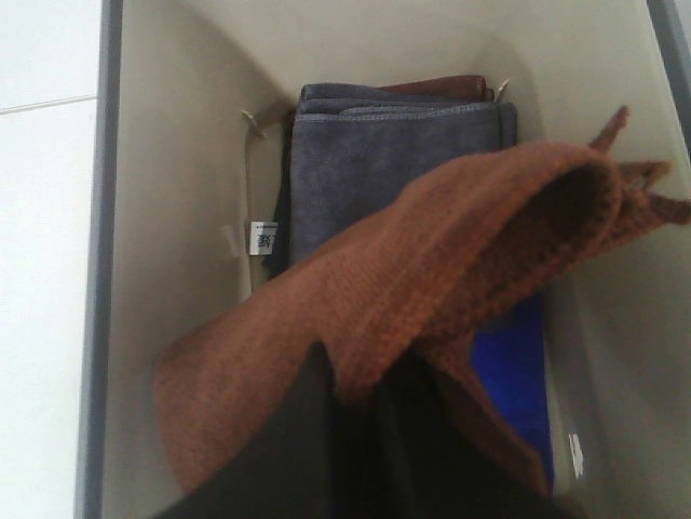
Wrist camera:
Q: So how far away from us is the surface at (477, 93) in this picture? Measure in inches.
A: I'd say 16.3 inches.
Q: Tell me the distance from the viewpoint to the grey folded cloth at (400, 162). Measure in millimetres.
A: Roughly 399 millimetres.
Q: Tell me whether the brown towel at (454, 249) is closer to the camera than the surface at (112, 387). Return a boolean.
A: true
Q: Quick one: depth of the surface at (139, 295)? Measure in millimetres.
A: 249 millimetres.
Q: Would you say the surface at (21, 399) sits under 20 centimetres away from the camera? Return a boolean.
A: false
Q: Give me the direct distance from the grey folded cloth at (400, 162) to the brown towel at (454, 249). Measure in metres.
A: Roughly 0.308 metres.
